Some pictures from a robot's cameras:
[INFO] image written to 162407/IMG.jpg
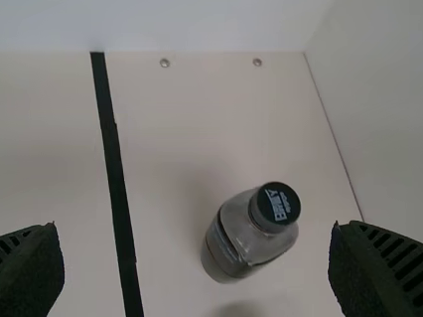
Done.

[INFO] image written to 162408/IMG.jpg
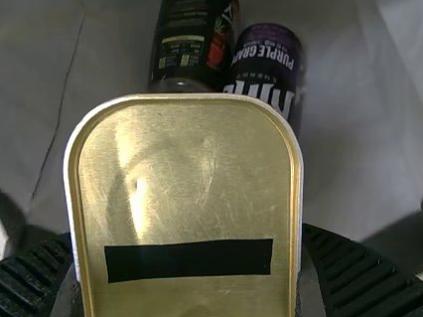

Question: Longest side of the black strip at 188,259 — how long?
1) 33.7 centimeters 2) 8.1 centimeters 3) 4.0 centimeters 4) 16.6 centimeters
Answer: 3

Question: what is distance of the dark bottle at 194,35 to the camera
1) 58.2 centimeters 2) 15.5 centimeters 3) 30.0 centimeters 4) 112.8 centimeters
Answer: 3

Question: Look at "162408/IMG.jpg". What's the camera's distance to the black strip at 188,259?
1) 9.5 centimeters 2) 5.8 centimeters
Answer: 1

